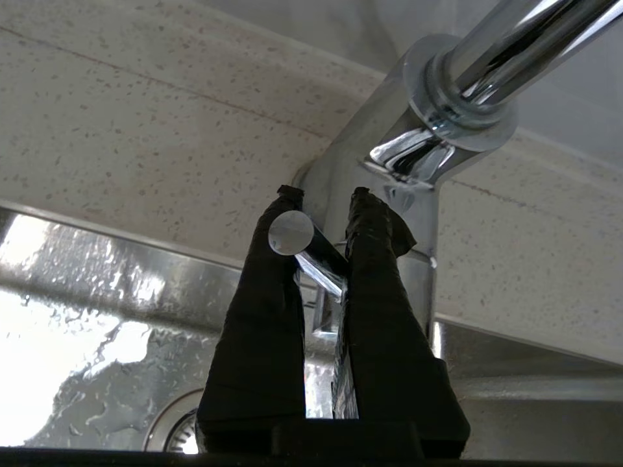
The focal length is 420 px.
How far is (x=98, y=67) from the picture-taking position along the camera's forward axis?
0.186 meters

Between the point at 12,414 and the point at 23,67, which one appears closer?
the point at 23,67

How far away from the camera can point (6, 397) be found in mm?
301

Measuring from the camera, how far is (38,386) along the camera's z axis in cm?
31.0

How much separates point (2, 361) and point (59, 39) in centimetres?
25.9

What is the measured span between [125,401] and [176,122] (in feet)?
0.816

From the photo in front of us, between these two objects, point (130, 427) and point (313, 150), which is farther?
point (130, 427)

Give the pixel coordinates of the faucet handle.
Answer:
(304, 249)

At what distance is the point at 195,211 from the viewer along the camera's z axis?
0.617ft

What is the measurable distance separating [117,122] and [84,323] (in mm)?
215

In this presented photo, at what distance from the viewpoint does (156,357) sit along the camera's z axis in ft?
1.126

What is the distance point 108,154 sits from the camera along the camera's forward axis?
0.595 ft

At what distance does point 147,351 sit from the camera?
1.120 feet

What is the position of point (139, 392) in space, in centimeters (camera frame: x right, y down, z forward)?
(-14.1, 13.1, 33.3)

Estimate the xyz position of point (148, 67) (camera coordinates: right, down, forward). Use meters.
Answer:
(-0.074, -0.075, 0.186)

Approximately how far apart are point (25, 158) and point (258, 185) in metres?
0.102

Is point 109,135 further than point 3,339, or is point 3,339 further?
point 3,339

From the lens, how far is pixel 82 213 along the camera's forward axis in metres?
0.172
